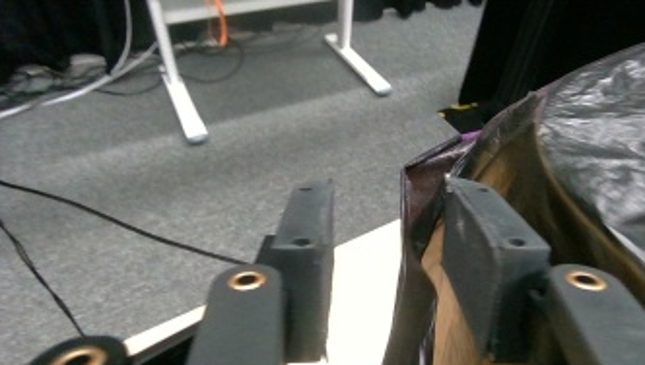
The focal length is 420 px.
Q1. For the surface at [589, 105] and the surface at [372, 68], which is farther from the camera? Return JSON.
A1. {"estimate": "surface at [372, 68]"}

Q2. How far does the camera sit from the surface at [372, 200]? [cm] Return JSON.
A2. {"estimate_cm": 129}

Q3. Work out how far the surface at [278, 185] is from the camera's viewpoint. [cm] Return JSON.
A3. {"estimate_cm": 133}

